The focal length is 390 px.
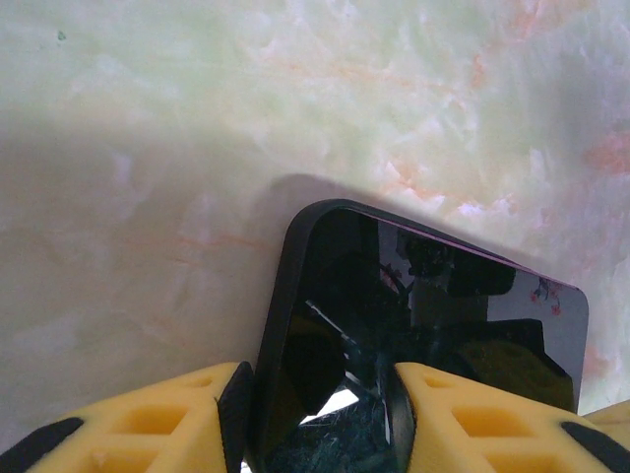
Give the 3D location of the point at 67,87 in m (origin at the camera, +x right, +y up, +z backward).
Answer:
(-0.050, 0.030, -0.077)

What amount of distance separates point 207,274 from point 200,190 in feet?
0.066

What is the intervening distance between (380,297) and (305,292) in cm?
2.5

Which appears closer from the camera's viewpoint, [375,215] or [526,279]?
[375,215]

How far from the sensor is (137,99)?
3.33 inches

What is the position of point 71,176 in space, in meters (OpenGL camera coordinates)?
(-0.049, 0.012, -0.077)

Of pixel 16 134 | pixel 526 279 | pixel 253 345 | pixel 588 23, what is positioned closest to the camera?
pixel 16 134

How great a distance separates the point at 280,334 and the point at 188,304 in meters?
0.023

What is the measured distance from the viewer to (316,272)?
9.9 centimetres

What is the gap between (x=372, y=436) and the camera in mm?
112

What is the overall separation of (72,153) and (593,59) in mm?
271

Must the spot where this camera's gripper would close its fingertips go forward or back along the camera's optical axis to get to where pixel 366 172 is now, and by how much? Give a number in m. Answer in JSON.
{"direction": "forward", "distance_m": 0.027}

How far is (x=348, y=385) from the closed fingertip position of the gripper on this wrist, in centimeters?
1.7

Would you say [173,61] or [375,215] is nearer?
[173,61]

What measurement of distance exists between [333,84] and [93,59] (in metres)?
0.063

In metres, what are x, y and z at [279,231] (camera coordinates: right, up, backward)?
(-0.010, 0.001, -0.104)

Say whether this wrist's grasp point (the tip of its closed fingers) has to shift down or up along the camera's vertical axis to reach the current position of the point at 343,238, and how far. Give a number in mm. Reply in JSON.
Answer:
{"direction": "up", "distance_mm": 29}

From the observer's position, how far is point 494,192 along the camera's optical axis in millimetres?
161

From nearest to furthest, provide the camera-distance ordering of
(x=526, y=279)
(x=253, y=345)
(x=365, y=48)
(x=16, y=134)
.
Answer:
(x=16, y=134) → (x=253, y=345) → (x=365, y=48) → (x=526, y=279)

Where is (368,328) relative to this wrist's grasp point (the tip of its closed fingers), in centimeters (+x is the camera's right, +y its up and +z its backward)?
(1.4, 0.4, -1.4)

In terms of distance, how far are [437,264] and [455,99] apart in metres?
0.068

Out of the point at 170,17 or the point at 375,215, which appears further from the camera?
the point at 375,215

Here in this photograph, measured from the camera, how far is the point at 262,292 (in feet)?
0.329

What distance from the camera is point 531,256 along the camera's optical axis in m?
0.177

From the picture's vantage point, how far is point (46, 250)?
75 millimetres

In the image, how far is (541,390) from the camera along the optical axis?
0.160 m

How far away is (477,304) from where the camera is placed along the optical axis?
137 millimetres
